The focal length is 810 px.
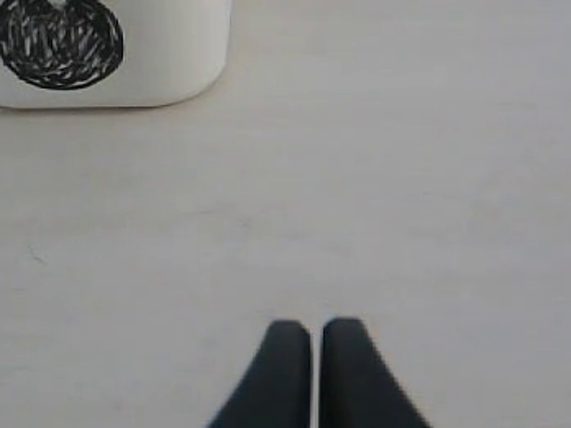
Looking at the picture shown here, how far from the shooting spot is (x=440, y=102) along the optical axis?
480mm

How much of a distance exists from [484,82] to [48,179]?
26.5 cm

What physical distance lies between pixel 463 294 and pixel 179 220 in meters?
0.14

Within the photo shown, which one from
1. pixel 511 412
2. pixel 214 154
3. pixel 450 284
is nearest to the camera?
pixel 511 412

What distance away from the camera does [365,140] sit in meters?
0.45

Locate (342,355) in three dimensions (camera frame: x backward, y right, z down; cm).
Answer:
(-10.4, 0.7, 1.8)

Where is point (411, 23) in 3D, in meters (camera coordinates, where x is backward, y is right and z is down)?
(-0.562, 0.089, -0.135)

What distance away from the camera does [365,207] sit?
405 millimetres

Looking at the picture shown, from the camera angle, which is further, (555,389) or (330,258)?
(330,258)

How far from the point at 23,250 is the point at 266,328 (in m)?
0.12

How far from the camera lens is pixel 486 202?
405 millimetres

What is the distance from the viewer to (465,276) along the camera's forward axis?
0.36 meters

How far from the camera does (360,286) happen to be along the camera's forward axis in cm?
36.2

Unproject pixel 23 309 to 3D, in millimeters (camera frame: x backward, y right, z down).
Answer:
(-354, -110, 40)

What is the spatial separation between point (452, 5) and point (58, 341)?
38.4 cm

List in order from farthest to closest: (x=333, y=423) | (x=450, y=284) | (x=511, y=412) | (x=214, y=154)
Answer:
(x=214, y=154) > (x=450, y=284) > (x=511, y=412) > (x=333, y=423)

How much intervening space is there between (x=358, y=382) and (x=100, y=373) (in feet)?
0.81

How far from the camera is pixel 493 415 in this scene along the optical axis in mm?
307

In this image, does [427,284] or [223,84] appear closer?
[427,284]

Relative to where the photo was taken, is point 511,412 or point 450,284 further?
point 450,284

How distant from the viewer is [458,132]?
0.46 m

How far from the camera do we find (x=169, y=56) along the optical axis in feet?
1.51

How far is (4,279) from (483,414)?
212 mm
